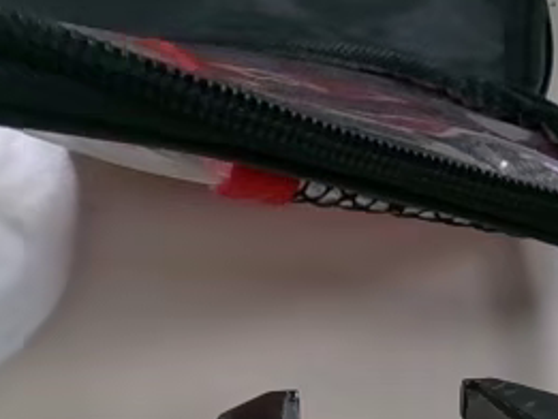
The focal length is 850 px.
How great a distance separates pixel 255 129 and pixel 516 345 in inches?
4.82

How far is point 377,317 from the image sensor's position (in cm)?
19.6

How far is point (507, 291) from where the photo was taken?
20.7 cm

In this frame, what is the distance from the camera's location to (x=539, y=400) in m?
0.089

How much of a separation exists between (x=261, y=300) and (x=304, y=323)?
0.011 metres

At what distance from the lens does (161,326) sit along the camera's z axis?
0.185 metres

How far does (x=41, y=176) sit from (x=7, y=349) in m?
0.034

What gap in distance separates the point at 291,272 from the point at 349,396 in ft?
0.113

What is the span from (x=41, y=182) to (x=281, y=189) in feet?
0.193

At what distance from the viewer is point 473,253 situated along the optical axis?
0.701 ft

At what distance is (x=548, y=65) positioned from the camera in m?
0.266

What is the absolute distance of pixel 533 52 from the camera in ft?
0.881

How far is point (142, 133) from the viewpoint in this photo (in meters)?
0.090

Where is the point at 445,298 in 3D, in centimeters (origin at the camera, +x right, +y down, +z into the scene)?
(4.0, 2.2, 20.3)

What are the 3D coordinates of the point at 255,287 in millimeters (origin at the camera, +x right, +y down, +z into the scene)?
(-5, 18, 196)

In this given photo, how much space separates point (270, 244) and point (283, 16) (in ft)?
0.289

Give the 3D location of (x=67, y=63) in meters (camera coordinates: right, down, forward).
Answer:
(-0.019, -0.013, 0.081)

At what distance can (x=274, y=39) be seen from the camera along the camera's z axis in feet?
0.828
